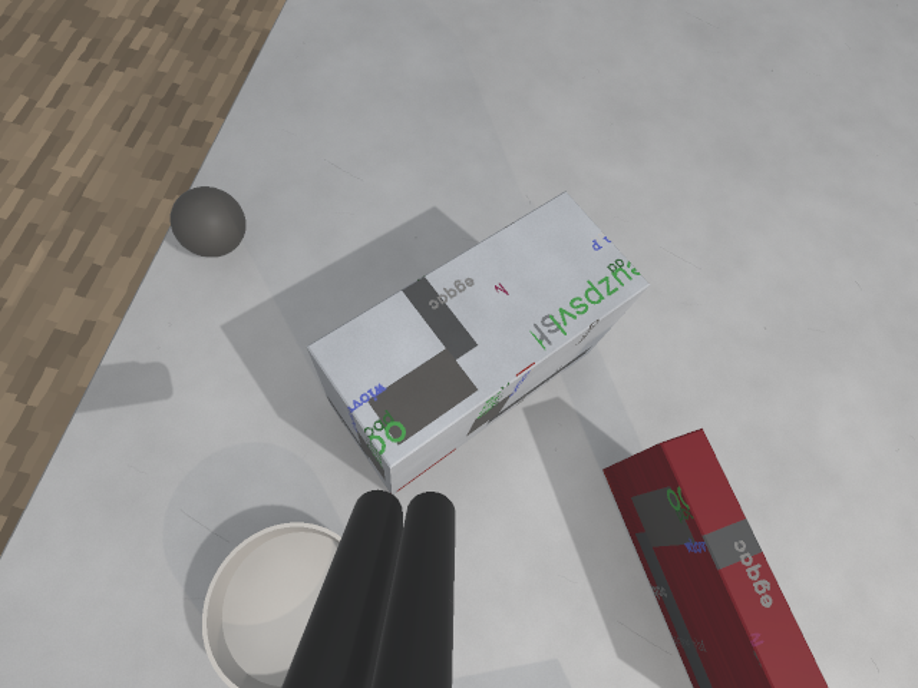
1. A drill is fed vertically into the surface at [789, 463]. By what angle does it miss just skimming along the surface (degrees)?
90
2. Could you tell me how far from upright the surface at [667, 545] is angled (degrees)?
0
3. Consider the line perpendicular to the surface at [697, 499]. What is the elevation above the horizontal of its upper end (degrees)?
89
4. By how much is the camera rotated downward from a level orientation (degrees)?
68
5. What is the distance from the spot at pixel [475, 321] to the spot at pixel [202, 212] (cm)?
17.1
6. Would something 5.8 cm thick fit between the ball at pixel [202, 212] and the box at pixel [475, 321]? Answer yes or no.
Yes
